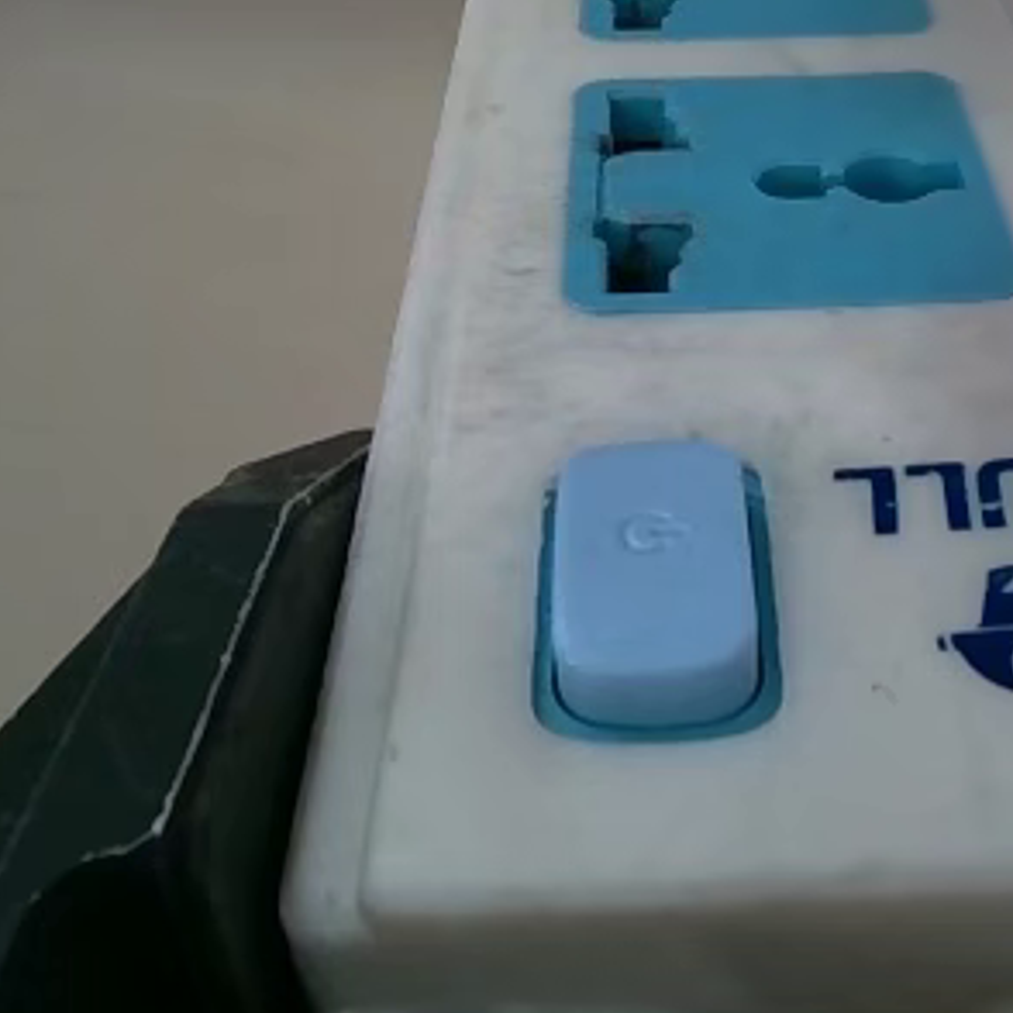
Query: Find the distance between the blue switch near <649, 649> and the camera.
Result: 6.8 cm
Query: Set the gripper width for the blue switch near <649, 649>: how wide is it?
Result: 1.1 cm
